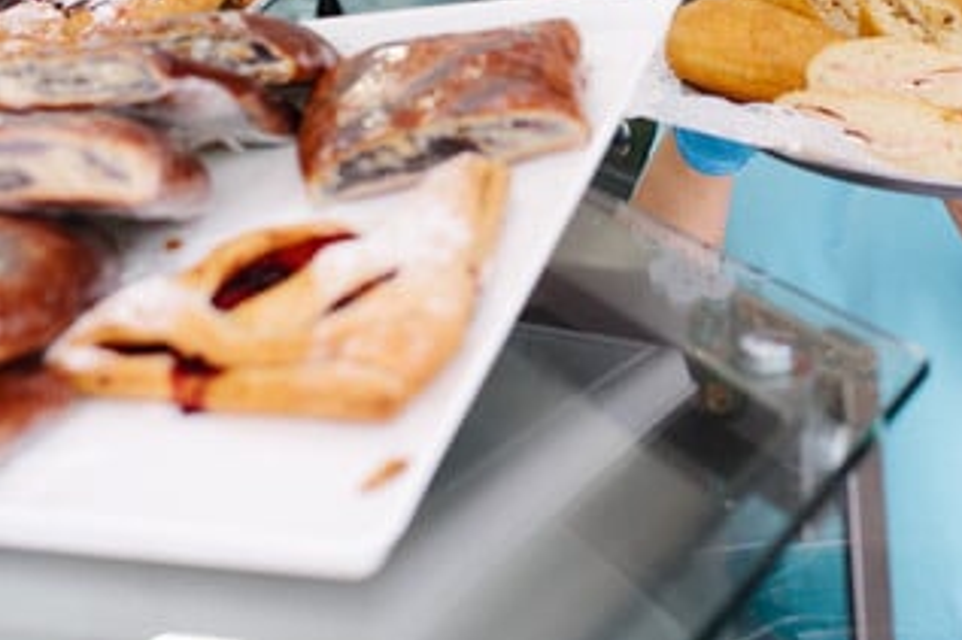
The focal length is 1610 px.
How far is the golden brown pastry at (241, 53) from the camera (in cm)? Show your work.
Edge pixels: (134, 24), (318, 78)
Real size ≈ 7.7 cm
Size in pixels = √((318 - 134)² + (78 - 24)²) = 192 px
Depth = focal length × real size / size in pixels = 1610 × 7.7 / 192 = 64.6 cm
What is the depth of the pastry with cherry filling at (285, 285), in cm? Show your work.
Edge pixels: (47, 366), (508, 201)
Real size ≈ 15.7 cm
Size in pixels = √((508 - 47)² + (366 - 201)²) = 490 px
Depth = focal length × real size / size in pixels = 1610 × 15.7 / 490 = 51.6 cm
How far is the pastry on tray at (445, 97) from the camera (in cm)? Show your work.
Edge pixels: (298, 135), (582, 74)
Real size ≈ 10.9 cm
Size in pixels = √((582 - 298)² + (135 - 74)²) = 290 px
Depth = focal length × real size / size in pixels = 1610 × 10.9 / 290 = 60.5 cm
